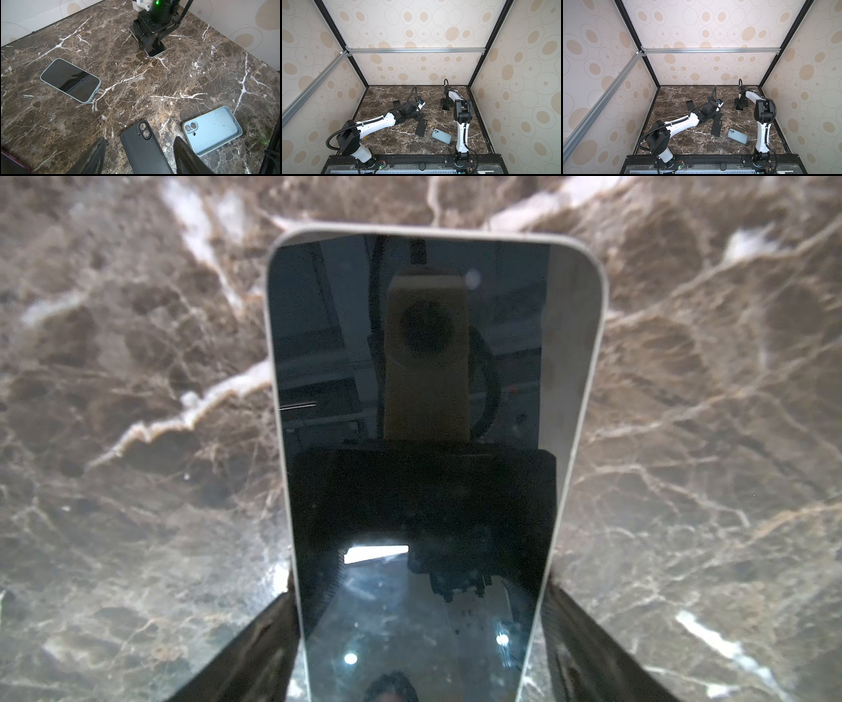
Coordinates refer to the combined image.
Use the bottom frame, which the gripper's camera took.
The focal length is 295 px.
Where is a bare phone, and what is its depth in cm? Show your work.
Location: (418, 404)
Edges: (281, 463), (571, 463)
Apparent size = 571 − 281 = 290 px
Real size ≈ 7.9 cm
Depth = focal length × real size / apparent size = 295 × 7.9 / 290 = 8.0 cm
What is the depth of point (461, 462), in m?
0.078
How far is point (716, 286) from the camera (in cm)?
6.9
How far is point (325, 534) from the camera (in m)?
0.084
